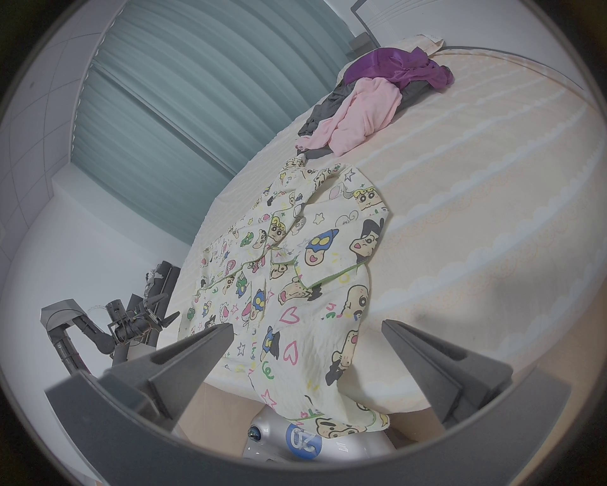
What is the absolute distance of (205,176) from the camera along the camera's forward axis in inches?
62.54

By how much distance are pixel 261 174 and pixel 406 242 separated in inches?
27.73

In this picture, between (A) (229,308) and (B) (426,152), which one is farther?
(A) (229,308)

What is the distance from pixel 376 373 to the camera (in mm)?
111

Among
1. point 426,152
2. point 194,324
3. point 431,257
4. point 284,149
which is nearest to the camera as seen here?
point 431,257

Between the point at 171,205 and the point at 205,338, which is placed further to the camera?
the point at 171,205

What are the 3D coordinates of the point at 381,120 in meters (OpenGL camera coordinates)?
(0.156, 0.247, -0.263)

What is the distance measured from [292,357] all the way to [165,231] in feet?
9.616

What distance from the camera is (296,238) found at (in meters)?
0.285

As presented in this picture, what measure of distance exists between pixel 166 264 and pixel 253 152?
6.615 feet

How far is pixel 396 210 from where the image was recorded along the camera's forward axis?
17.8 cm

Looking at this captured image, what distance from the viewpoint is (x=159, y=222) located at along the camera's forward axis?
195.9 centimetres

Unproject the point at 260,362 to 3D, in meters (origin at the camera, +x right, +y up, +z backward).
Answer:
(-0.056, -0.152, -0.177)

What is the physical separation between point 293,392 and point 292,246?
0.694 feet

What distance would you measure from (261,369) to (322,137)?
0.465m

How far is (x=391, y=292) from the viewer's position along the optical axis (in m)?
0.140

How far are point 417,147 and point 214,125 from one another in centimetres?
173.6

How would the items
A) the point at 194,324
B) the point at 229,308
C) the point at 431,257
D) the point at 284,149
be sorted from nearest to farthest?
the point at 431,257, the point at 229,308, the point at 194,324, the point at 284,149

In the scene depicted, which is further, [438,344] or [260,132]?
[260,132]

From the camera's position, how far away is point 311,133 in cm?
44.7

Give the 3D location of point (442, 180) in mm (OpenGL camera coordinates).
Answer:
(165, 75, -151)

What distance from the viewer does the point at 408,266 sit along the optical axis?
141 mm

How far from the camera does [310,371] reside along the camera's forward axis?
126mm
